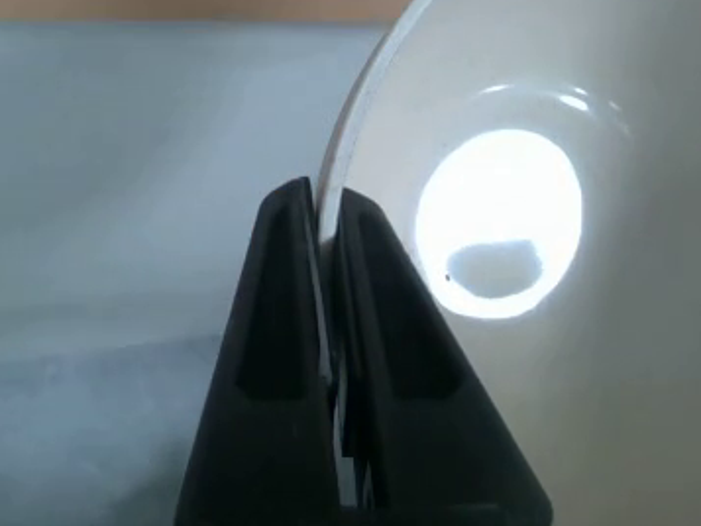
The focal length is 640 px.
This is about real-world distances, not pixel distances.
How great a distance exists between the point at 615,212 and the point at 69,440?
797 mm

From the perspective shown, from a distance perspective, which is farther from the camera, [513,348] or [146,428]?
[146,428]

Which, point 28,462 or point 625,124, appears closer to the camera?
point 625,124

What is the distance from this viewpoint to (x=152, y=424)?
847 millimetres

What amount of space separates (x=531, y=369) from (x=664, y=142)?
0.076 m

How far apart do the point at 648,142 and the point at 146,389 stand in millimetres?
785

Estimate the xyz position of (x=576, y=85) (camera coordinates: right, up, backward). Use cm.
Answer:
(6.3, 5.1, -18.7)

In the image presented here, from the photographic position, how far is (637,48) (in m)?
0.180

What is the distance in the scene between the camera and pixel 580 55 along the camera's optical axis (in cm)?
18.1

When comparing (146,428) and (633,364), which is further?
(146,428)

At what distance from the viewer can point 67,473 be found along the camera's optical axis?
31.53 inches

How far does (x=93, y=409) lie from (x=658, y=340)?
784 millimetres

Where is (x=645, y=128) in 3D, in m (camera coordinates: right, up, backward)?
(0.084, 0.039, -0.192)

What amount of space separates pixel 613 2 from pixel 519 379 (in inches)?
4.20

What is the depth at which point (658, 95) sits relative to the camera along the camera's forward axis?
18.6cm

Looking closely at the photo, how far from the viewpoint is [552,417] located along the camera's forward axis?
0.193 metres

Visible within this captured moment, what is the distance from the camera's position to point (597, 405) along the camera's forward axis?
7.71 inches

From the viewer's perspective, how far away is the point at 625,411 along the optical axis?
0.194 m

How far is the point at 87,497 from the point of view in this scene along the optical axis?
80.4 cm

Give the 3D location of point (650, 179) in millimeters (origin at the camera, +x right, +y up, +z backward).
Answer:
(87, 25, -197)

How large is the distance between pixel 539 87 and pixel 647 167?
41 millimetres
